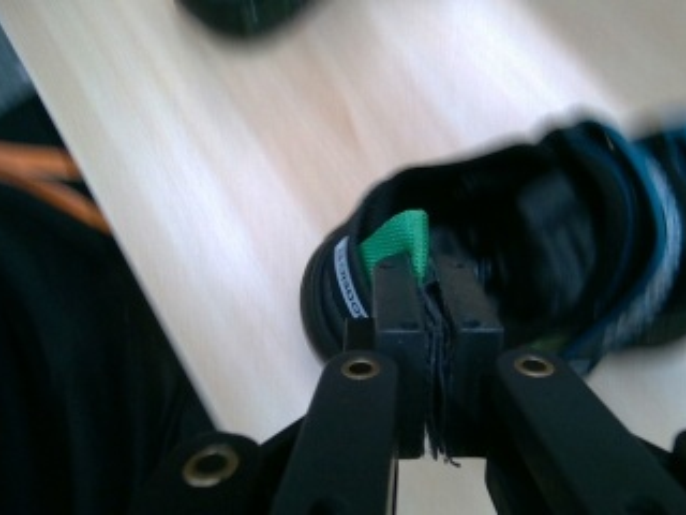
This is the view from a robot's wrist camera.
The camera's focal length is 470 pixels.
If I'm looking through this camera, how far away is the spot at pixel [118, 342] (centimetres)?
26.1 cm.
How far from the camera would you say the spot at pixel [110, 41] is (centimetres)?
25.4 cm.
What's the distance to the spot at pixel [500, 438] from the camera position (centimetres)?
6.9 cm.
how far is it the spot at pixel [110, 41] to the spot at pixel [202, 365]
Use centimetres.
17.8 cm.
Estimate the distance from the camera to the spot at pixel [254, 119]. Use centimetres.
23.0 cm.
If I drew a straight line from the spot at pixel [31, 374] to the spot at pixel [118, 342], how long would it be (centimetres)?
4.1 cm.
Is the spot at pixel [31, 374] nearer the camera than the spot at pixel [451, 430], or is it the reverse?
The spot at pixel [451, 430].
